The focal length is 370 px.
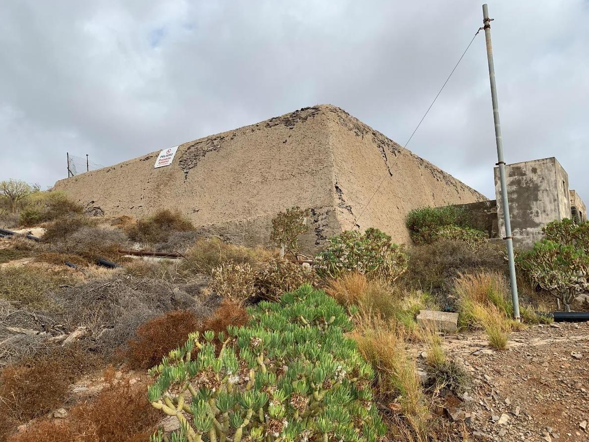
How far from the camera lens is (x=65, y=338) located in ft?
14.4

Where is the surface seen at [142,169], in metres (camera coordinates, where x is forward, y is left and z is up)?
(17.94, 7.42, 2.52)

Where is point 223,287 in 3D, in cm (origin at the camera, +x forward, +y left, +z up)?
(614, 118, -110)

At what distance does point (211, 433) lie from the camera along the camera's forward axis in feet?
6.15

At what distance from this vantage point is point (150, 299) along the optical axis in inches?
218

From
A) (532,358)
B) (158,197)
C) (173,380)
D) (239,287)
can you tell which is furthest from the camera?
(158,197)

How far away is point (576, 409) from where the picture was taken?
2.74 meters

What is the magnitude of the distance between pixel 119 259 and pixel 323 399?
8448 millimetres

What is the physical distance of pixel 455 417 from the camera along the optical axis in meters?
2.84

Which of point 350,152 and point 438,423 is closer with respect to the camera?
point 438,423

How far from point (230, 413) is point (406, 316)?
140 inches

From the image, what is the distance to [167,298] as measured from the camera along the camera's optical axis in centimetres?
565

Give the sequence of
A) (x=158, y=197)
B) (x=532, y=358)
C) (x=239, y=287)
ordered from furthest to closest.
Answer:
(x=158, y=197) → (x=239, y=287) → (x=532, y=358)

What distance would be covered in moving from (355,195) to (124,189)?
12.1m

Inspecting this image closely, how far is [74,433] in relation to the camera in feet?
7.01

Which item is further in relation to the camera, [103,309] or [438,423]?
[103,309]

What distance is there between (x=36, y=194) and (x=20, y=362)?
19.9 m

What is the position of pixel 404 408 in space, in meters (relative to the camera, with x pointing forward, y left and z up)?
(2.85, -0.85, -1.44)

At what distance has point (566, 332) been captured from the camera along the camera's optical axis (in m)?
4.39

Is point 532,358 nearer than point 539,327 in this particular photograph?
Yes

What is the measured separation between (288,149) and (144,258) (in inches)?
235

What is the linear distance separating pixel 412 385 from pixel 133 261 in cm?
782

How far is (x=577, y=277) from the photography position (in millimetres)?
5741
